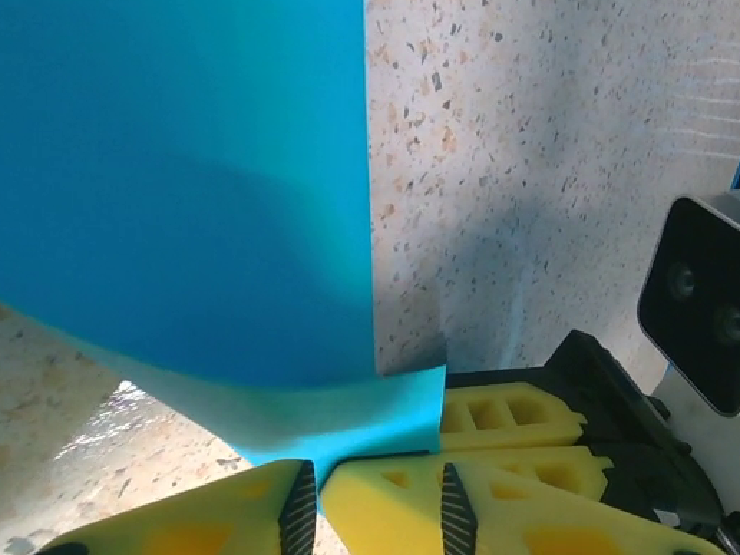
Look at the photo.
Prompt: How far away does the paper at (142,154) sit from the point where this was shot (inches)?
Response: 3.3 inches

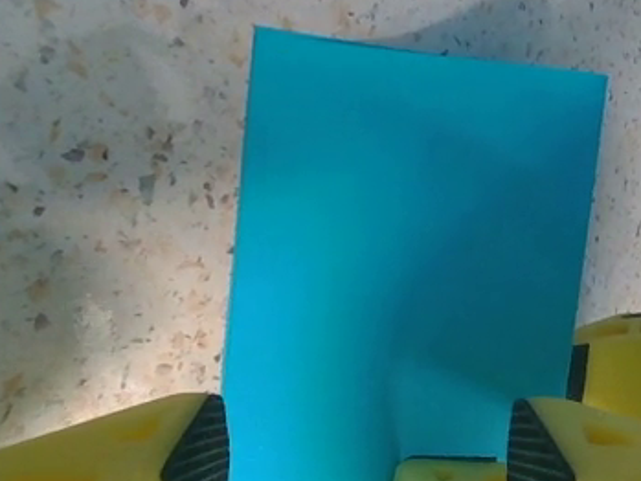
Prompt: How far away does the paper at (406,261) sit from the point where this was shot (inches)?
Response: 5.7 inches

